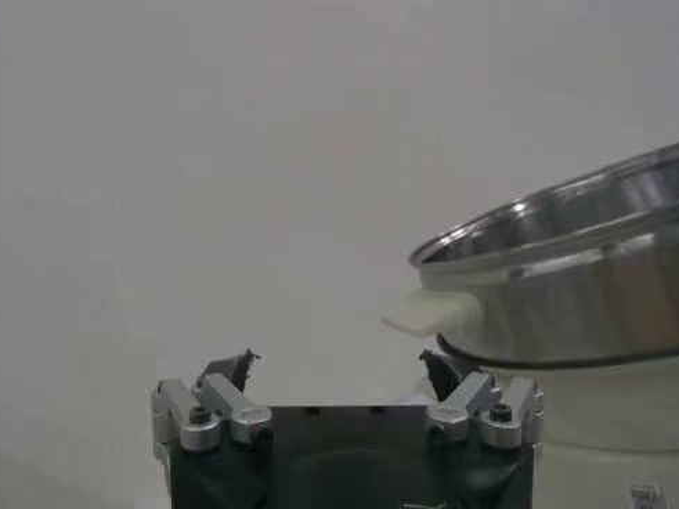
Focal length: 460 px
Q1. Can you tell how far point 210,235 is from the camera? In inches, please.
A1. Point 210,235 sits about 22.9 in away.

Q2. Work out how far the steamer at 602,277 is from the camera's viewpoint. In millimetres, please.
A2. The camera is 253 mm from the steamer at 602,277.

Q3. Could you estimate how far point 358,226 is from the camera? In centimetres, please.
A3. Close to 61.2 cm.

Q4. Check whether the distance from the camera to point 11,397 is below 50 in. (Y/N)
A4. Y.

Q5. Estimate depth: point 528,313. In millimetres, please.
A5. Roughly 278 mm from the viewpoint.

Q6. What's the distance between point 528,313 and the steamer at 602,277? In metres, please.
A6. Somewhere around 0.044 m.

